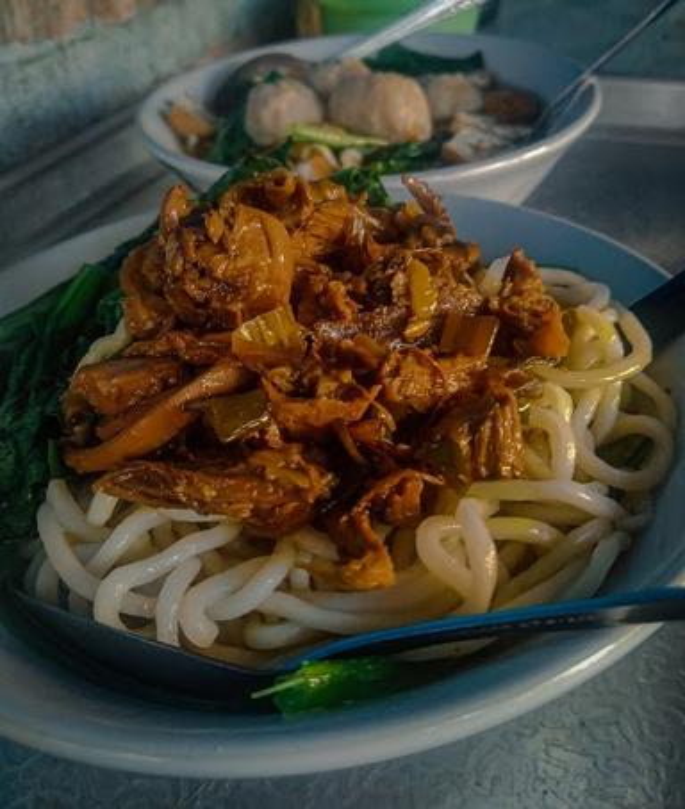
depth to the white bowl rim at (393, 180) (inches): 18.1
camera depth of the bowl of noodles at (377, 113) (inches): 21.4
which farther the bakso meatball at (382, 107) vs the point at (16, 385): bakso meatball at (382, 107)
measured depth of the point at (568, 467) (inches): 14.7
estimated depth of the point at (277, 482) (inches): 13.9
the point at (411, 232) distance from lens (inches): 15.7
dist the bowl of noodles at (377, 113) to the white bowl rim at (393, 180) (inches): 3.7
